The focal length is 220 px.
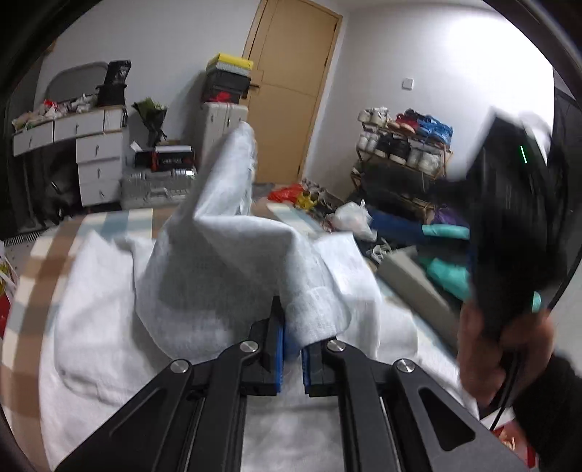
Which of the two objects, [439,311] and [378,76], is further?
[378,76]

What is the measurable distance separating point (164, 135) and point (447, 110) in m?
1.885

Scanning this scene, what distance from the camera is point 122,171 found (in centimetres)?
90.2

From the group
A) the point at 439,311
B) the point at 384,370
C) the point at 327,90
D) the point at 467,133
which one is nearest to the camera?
the point at 384,370

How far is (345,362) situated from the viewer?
0.071m

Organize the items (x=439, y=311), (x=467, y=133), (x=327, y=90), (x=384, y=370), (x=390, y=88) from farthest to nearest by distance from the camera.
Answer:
1. (x=327, y=90)
2. (x=390, y=88)
3. (x=467, y=133)
4. (x=439, y=311)
5. (x=384, y=370)

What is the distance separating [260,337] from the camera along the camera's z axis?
0.089 metres

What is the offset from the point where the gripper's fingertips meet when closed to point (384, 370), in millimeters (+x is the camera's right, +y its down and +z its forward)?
(34, 10, -63)

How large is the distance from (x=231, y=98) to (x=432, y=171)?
1.259 metres

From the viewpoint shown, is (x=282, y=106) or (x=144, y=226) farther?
(x=282, y=106)

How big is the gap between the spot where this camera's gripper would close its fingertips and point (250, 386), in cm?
6.7

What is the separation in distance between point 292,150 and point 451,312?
2.028m

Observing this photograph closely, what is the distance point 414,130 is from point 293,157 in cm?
127.1

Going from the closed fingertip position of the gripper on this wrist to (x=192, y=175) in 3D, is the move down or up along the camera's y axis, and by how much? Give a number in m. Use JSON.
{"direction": "up", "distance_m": 0.396}

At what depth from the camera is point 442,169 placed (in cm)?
102.0

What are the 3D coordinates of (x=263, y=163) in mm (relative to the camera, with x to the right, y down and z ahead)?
(-248, -757, 1957)

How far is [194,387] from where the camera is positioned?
0.061 metres

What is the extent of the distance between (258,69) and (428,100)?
1313 mm

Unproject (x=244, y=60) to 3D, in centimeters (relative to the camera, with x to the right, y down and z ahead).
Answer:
(-28.6, -114.5, 101.3)

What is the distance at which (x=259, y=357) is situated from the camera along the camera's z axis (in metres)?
0.078

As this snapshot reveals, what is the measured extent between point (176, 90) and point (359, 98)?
147.2 cm

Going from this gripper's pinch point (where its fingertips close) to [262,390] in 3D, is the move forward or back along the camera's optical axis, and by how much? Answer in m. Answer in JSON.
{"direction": "back", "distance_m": 0.064}

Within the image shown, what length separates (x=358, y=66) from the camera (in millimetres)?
1470

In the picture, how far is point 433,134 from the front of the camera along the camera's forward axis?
94.3 cm

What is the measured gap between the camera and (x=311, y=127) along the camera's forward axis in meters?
1.966

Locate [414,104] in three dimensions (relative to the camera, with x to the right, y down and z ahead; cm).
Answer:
(86.7, -100.5, 117.2)

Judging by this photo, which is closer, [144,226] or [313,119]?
[144,226]
